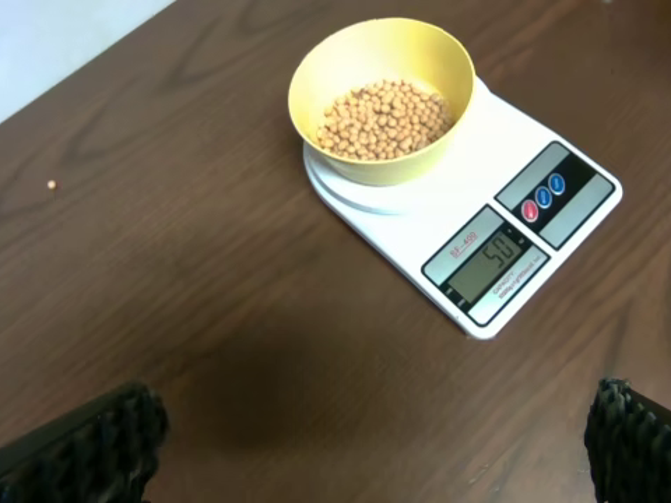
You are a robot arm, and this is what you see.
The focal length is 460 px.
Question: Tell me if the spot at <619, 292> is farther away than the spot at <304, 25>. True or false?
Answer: False.

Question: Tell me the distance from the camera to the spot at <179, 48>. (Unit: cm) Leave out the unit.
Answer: 47.1

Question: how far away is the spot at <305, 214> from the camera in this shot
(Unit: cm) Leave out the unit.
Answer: 35.2

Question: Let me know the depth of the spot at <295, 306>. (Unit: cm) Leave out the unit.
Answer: 31.9

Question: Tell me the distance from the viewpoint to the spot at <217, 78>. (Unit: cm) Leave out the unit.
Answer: 43.9

